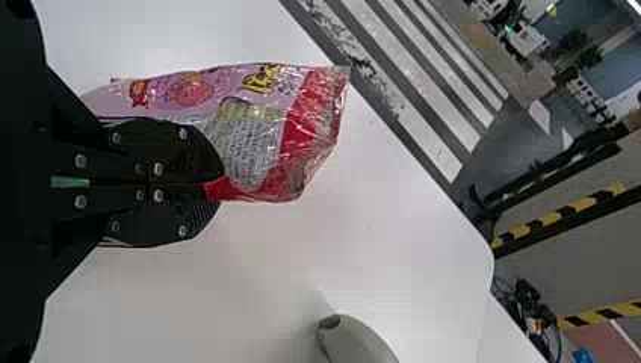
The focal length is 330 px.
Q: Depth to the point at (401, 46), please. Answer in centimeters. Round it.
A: 340 centimeters
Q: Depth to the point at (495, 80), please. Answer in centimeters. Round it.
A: 535 centimeters
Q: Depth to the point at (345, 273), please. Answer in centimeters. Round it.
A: 36 centimeters
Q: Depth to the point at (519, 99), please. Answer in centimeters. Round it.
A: 560 centimeters
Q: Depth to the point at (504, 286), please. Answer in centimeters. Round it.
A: 207 centimeters
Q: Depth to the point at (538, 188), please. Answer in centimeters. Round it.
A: 194 centimeters
